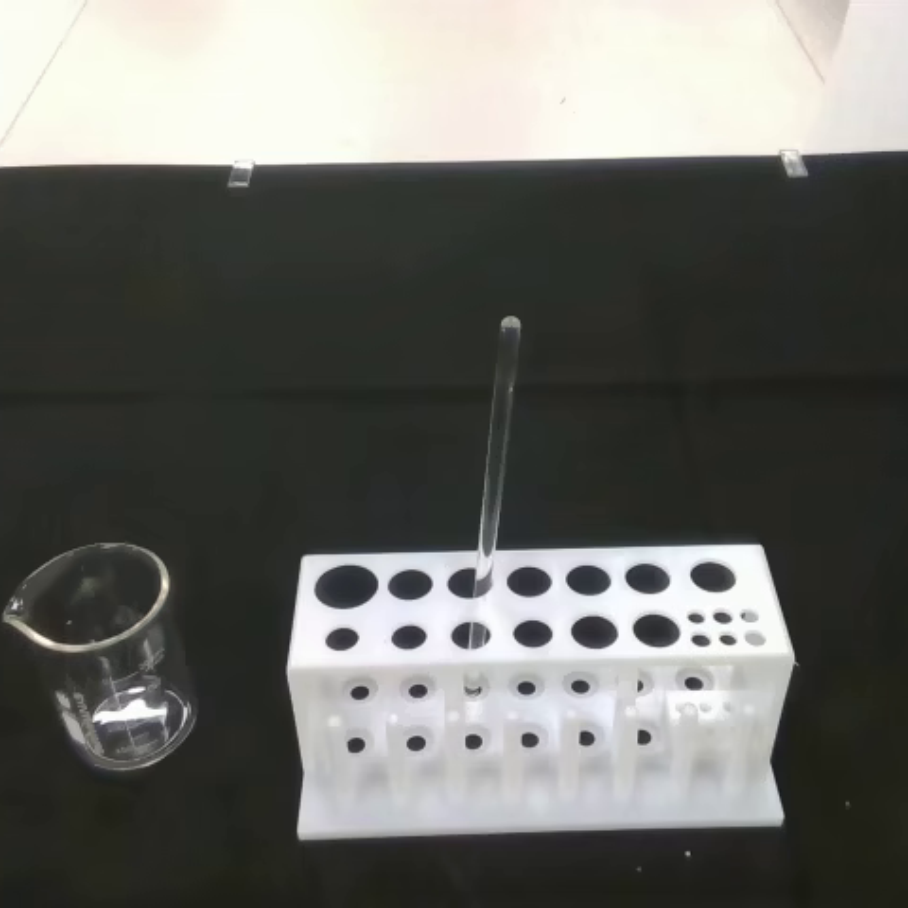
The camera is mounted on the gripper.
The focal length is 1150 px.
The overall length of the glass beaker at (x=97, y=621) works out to 11.2 cm.
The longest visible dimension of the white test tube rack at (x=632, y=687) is 22.6 cm.
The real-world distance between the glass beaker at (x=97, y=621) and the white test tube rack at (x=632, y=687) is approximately 26.5 cm.
